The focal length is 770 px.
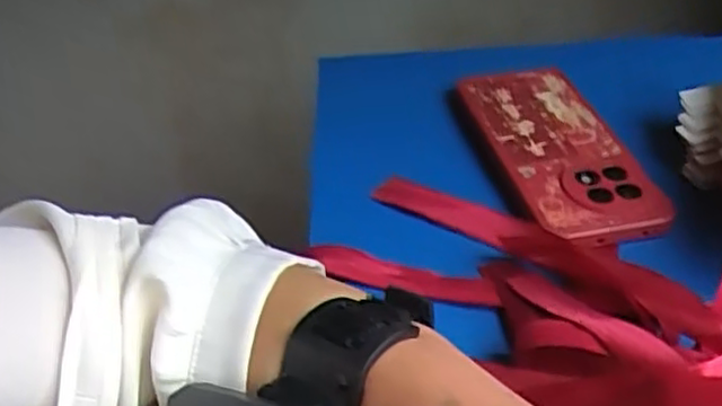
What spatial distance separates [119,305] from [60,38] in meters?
0.817

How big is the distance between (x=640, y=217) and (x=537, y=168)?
0.203 ft

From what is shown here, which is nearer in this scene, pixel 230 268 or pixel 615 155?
pixel 230 268

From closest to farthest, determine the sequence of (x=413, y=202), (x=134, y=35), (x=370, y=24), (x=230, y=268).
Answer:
(x=230, y=268)
(x=413, y=202)
(x=134, y=35)
(x=370, y=24)

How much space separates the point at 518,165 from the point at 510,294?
3.75 inches

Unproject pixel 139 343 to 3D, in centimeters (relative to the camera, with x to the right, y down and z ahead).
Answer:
(-8.2, 5.2, 28.6)

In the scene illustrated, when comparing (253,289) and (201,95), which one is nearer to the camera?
(253,289)

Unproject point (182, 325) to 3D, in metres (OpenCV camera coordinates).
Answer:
(-0.066, 0.045, 0.284)

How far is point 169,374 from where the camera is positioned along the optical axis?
283 mm

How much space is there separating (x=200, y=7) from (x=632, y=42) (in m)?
0.498

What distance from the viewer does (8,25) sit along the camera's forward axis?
101.1 centimetres

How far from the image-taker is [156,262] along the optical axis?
0.288 m

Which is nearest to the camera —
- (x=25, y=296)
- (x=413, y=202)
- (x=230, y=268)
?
(x=25, y=296)

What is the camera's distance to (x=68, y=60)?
1.010 m

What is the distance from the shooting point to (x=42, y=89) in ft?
3.394

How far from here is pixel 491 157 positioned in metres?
0.545

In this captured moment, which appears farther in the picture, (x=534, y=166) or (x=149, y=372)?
(x=534, y=166)

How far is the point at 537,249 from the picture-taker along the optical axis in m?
0.385

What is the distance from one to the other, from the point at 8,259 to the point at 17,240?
0.037 feet

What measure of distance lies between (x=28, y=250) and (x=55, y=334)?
36mm

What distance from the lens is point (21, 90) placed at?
104.1 cm

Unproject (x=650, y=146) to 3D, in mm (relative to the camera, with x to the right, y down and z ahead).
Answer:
(178, -35, 475)

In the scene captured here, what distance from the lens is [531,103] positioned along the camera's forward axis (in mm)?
495
